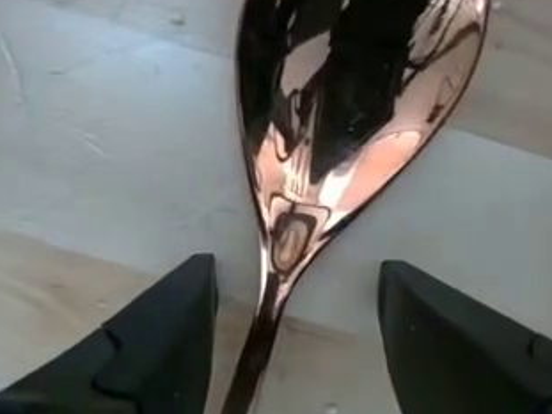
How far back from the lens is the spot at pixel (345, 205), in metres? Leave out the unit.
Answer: 0.103
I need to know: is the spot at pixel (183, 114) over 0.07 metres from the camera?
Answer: Yes
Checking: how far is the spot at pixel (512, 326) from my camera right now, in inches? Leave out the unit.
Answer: 3.1
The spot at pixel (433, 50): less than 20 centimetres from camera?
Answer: Yes
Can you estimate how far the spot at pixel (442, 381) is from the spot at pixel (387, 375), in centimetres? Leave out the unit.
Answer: 3.2
